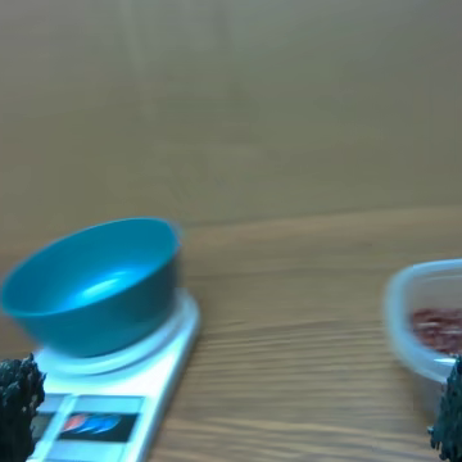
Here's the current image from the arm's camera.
- displacement to the white scale at (x=96, y=424), fingertip origin, gripper axes
A) left 114mm, down 195mm and forward 153mm
B) left 114mm, up 195mm and forward 153mm
C) right 114mm, down 195mm and forward 153mm
D) right 114mm, up 195mm and forward 153mm
- A
- tcp to the teal-blue bowl at (x=111, y=308) along the approach axis, how far
A) 195mm
B) 296mm
- A
- Left of the end effector or right of it, where's the teal-blue bowl at (x=111, y=308)?
A) right
B) left
- B
